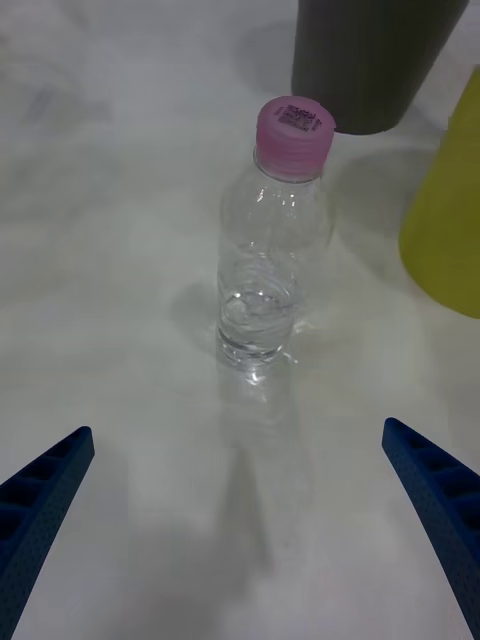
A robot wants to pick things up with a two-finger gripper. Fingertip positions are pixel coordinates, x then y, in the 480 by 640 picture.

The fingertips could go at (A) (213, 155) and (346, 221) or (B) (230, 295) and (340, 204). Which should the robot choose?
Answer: A

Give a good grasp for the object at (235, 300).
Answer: [[222, 173], [340, 198]]

